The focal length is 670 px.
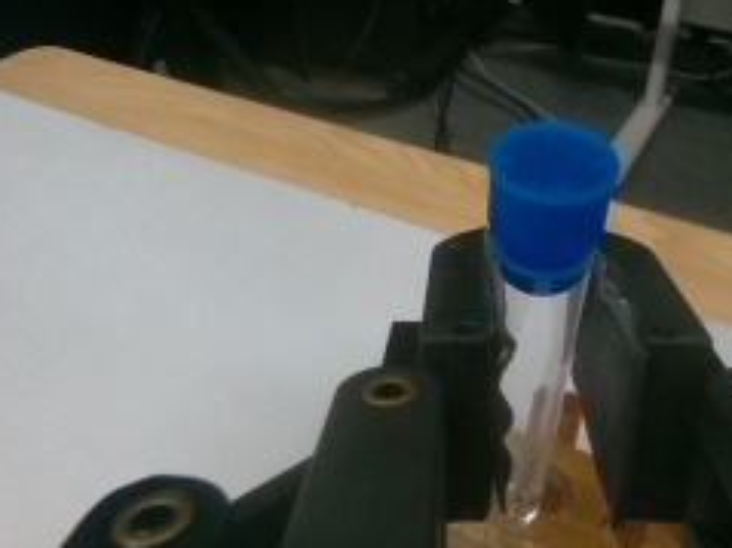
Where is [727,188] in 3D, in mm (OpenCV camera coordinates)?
(806, -191, 1377)

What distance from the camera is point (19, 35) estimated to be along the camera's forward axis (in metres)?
1.340

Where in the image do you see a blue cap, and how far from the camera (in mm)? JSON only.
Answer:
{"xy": [552, 218], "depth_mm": 67}

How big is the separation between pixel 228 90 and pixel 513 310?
164.0 cm

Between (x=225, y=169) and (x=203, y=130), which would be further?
(x=203, y=130)

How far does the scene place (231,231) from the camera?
0.388m

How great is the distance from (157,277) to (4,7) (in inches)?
46.47

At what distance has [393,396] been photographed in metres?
0.072

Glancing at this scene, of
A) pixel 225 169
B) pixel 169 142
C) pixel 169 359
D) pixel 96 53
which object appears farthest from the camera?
pixel 96 53

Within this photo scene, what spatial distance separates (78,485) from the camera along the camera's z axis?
0.917 feet

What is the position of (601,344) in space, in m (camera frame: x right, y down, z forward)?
(0.031, 0.009, 0.083)

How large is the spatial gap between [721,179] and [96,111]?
1330 millimetres

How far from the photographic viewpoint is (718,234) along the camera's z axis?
377 millimetres

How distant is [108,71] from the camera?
591mm

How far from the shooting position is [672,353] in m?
0.069

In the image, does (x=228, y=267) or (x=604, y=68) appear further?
(x=604, y=68)

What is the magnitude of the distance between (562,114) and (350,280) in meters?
1.480

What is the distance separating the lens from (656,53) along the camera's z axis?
148.8cm
